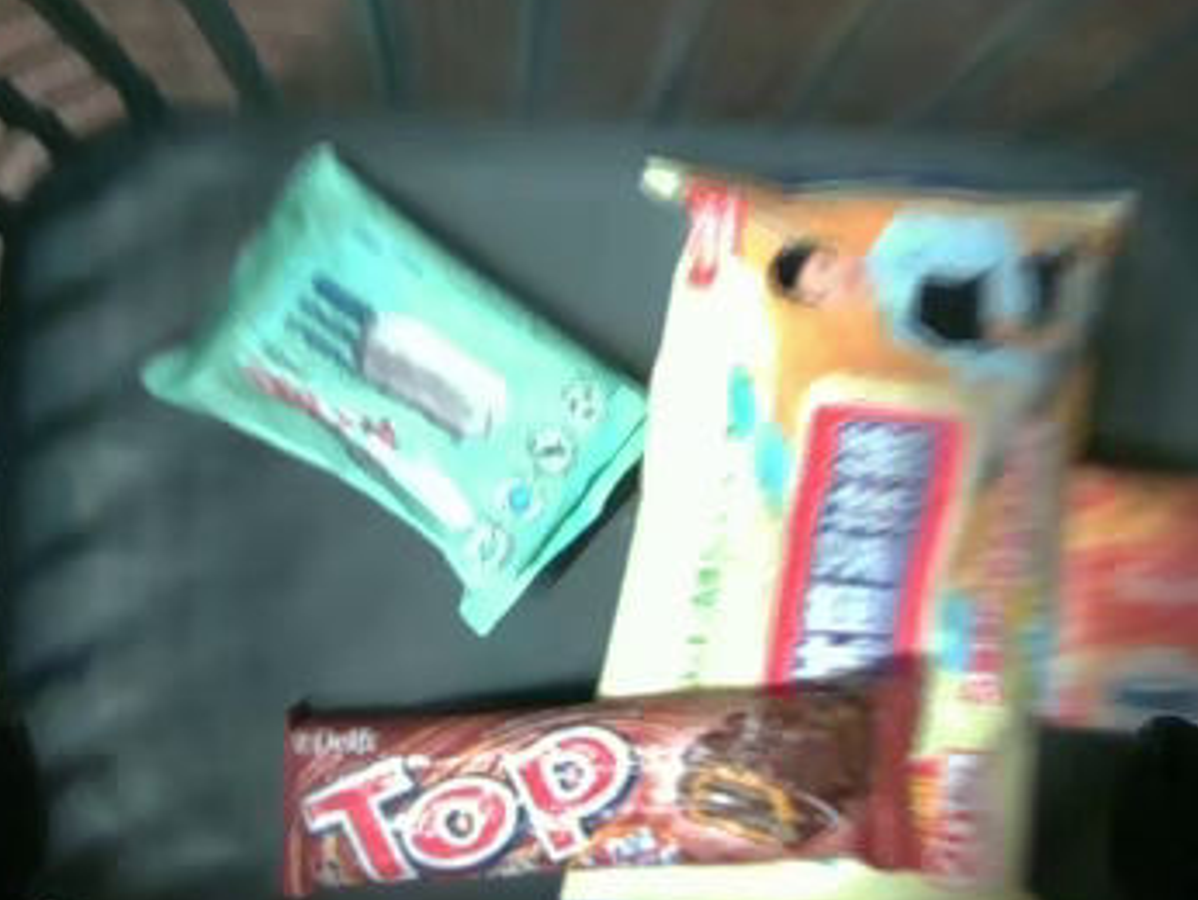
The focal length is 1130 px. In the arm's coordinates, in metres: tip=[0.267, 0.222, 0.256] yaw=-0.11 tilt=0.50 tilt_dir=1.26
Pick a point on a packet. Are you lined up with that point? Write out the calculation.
Packet: at (372, 358)
Where the gripper would land: (480, 535)
Error right in the picture ≈ -0.028 m
Error up in the picture ≈ 0.046 m
Picture right, in the arm's axes = (cos(yaw), sin(yaw)) = (cos(-0.11), sin(-0.11)) = (0.994, -0.110)
Picture up, in the arm's axes = (-sin(yaw), cos(yaw)) = (0.110, 0.994)
Move = error right × picture right + error up × picture up = -0.028 × (0.994, -0.110) + 0.046 × (0.110, 0.994) = (-0.023, 0.049) m
Goal = tip + move = (0.267, 0.222) + (-0.023, 0.049) = (0.244, 0.271) m
Length of the move = √((-0.023)² + 0.049²) = 0.054 m
Lined up (within 0.02 m)? 0.054 ≥ 0.02, so no
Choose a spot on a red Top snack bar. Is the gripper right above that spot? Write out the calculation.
Red Top snack bar: at (687, 777)
Where the gripper would land: (480, 535)
Error right in the picture ≈ 0.054 m
Error up in the picture ≈ -0.062 m
Picture right, in the arm's axes = (cos(yaw), sin(yaw)) = (cos(-0.11), sin(-0.11)) = (0.994, -0.110)
Picture up, in the arm's axes = (-sin(yaw), cos(yaw)) = (0.110, 0.994)
Move = error right × picture right + error up × picture up = 0.054 × (0.994, -0.110) + (-0.062) × (0.110, 0.994) = (0.047, -0.068) m
Goal = tip + move = (0.267, 0.222) + (0.047, -0.068) = (0.314, 0.154) m
Length of the move = √(0.047² + (-0.068)²) = 0.083 m
Lined up (within 0.02 m)? 0.083 ≥ 0.02, so no
